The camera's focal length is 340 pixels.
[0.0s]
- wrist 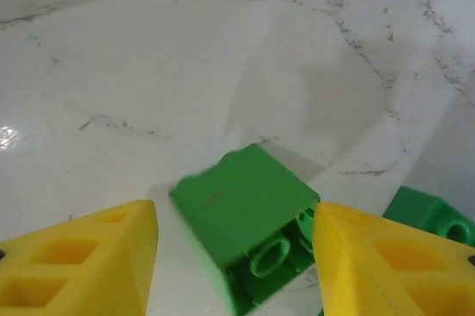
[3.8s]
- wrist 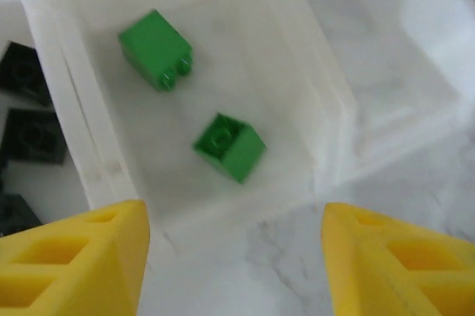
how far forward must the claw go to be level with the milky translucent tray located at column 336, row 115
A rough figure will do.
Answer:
Still 9 cm.
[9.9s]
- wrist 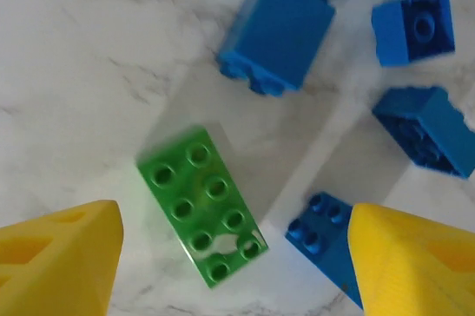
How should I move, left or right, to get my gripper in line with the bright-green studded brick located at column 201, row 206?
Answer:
Left!
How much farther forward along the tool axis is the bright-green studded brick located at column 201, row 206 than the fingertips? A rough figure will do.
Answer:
3 cm forward.
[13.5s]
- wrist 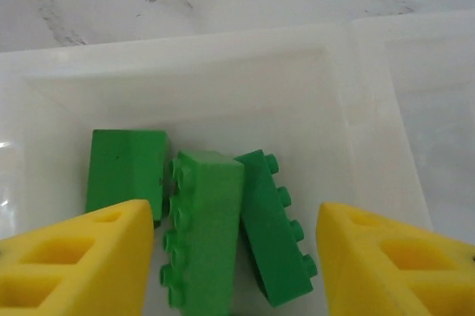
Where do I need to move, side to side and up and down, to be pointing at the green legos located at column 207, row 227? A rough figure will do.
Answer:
1 cm left and 3 cm down, then it's aligned.
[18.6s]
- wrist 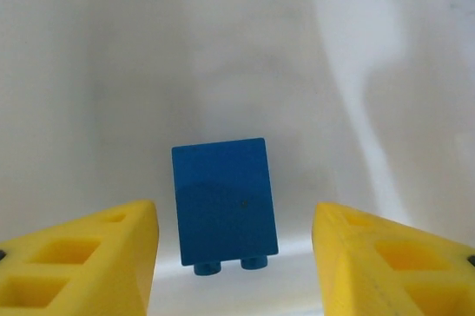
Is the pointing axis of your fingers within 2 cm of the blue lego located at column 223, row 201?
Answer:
Yes
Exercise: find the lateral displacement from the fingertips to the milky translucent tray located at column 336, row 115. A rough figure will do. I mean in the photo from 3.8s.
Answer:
Estimate: 5 cm right.
